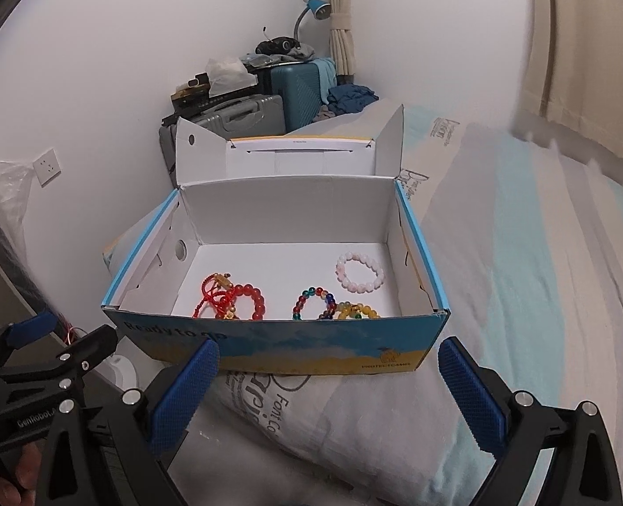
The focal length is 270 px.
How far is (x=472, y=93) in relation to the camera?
93.5 cm

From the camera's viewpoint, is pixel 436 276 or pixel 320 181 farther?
pixel 320 181

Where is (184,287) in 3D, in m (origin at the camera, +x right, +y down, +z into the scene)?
(-0.200, 0.052, 0.391)

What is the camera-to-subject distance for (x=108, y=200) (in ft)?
2.52

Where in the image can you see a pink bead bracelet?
[360, 273]

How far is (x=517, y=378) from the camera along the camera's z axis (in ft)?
0.79

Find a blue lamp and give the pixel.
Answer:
(316,8)

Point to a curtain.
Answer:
(590, 66)

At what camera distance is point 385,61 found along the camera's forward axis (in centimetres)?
106.8

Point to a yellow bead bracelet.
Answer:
(355,310)

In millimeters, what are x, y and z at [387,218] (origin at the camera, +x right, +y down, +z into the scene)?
(117, -53, 408)

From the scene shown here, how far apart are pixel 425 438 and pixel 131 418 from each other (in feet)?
0.92

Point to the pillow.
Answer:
(368, 414)

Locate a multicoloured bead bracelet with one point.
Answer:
(318,302)

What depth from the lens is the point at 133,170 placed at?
2.676 ft

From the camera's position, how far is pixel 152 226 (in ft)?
1.04

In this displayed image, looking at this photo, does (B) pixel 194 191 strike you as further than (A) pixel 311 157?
No

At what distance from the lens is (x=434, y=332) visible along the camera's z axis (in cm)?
21.6

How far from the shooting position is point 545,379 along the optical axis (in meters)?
0.23

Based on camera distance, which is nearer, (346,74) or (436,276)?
(436,276)

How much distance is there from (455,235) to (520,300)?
172mm

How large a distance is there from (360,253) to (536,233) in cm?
42.4

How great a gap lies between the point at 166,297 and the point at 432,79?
1.35m
